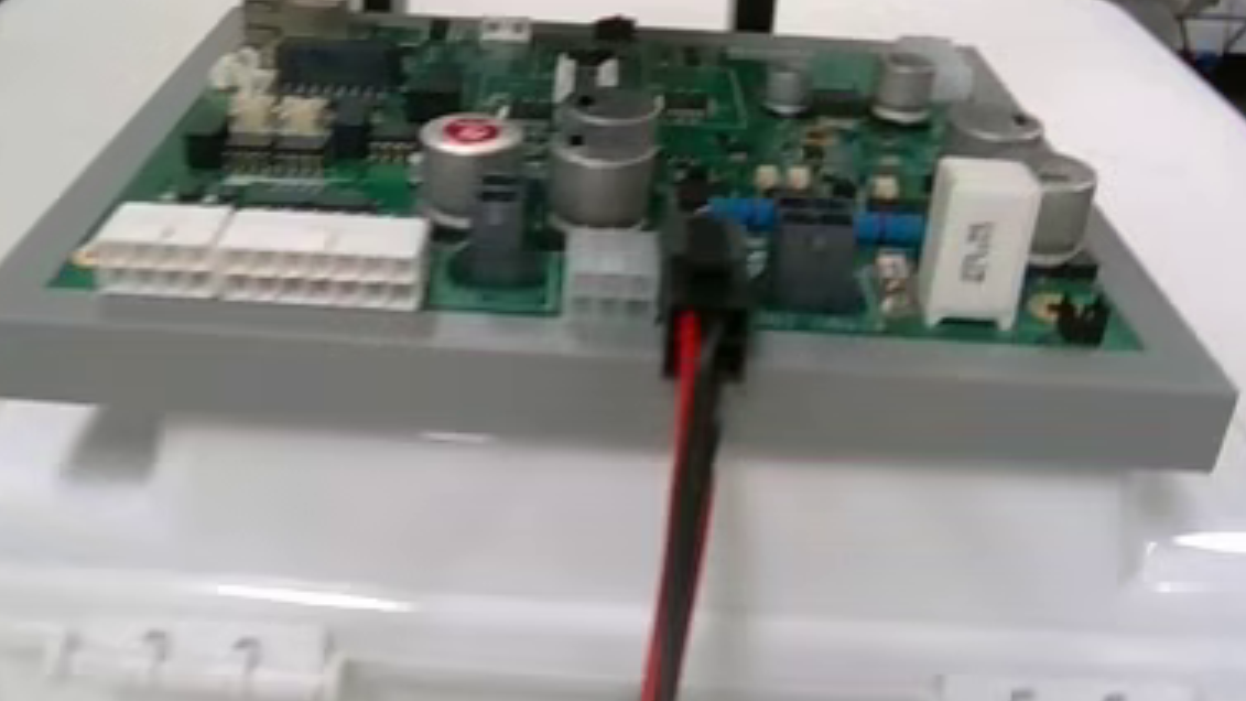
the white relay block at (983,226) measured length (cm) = 2.6
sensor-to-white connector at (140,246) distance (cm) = 20.1
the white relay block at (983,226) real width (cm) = 1.6
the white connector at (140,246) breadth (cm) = 1.9
